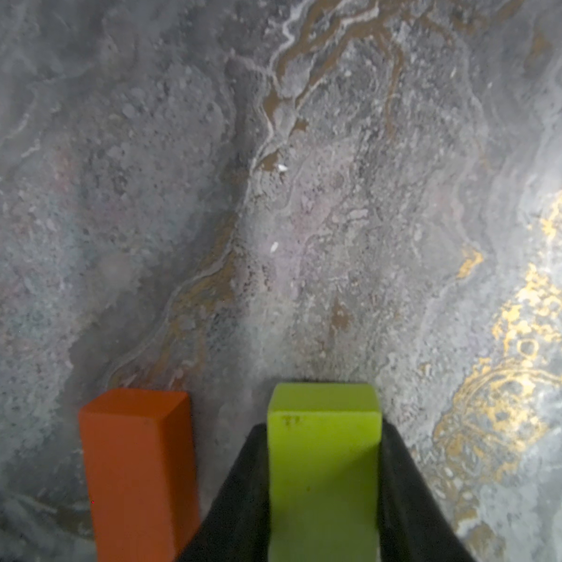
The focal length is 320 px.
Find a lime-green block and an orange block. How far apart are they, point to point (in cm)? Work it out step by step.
Lime-green block: at (322, 418), depth ≈ 7.8 cm
Orange block: at (135, 424), depth ≈ 8.9 cm
Difference in the image plane ≈ 5.4 cm
Depth difference = 8.9 − 7.8 = 1.1 cm
Distance = √(difference in the image plane² + depth difference²) = √(5.4² + 1.1²) = 5.5 cm
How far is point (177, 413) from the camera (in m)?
0.10
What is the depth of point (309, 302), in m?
0.09
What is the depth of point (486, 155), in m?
0.08
